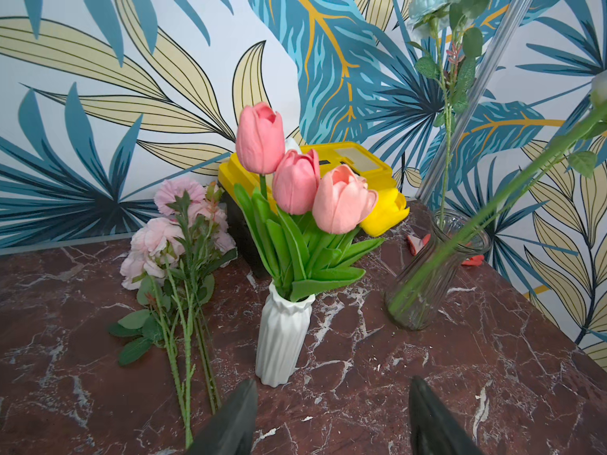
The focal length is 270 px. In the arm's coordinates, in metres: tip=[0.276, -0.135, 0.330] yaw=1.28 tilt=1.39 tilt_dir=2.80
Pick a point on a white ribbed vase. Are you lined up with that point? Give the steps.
White ribbed vase: at (283, 336)
Going straight down, the gripper lands: below the picture
Error right in the picture ≈ -0.006 m
Error up in the picture ≈ 0.134 m
Picture right, in the arm's axes = (cos(yaw), sin(yaw)) = (cos(1.28), sin(1.28)) = (0.287, 0.958)
Picture up, in the arm's axes = (-sin(yaw), cos(yaw)) = (-0.958, 0.287)
Move = error right × picture right + error up × picture up = -0.006 × (0.287, 0.958) + 0.134 × (-0.958, 0.287) = (-0.130, 0.033) m
Goal = tip + move = (0.276, -0.135) + (-0.130, 0.033) = (0.146, -0.102) m
Length of the move = √((-0.130)² + 0.033²) = 0.134 m
Lined up (within 0.02 m)? 0.134 ≥ 0.02, so no
